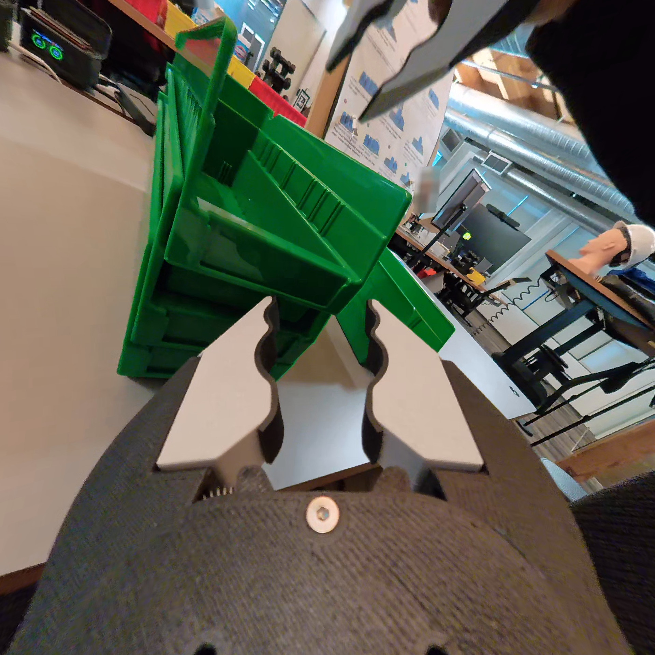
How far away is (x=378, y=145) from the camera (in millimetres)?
545

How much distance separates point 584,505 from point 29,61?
2.548ft

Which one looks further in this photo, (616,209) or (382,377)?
(616,209)

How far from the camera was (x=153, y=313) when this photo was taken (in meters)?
0.128

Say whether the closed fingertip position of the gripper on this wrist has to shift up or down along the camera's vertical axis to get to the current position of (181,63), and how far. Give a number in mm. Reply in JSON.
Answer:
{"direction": "up", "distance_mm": 198}

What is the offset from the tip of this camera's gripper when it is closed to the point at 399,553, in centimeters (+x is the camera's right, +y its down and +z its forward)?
(1.2, 5.2, -10.7)

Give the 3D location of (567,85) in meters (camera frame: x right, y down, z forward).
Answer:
(0.220, -0.222, 0.252)

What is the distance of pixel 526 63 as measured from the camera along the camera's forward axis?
13.051 feet

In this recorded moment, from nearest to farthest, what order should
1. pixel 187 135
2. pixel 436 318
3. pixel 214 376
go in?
pixel 214 376, pixel 187 135, pixel 436 318

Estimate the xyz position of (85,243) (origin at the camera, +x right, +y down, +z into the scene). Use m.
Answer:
(-0.196, -0.068, 0.223)

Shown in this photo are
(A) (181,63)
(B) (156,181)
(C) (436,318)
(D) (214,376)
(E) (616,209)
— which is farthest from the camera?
(E) (616,209)

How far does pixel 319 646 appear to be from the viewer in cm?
3.7

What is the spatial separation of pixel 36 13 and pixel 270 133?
37.5 centimetres

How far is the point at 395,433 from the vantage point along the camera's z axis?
0.069 metres

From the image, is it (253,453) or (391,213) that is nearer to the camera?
(253,453)

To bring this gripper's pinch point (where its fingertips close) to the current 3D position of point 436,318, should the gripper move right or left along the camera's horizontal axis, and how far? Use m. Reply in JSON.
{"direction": "right", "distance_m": 0.151}

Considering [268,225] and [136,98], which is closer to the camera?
[268,225]

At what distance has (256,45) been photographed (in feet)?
8.521

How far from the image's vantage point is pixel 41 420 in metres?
0.133

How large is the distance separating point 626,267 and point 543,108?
4.655 m

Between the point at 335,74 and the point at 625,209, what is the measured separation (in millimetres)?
6061

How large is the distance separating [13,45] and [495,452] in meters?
0.664

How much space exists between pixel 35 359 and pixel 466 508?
0.208 m

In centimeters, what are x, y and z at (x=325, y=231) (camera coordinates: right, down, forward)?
(-0.2, -6.8, 19.4)

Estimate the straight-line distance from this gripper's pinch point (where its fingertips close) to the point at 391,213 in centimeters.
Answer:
6.2

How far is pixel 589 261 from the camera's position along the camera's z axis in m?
1.663

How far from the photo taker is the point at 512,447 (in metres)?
0.066
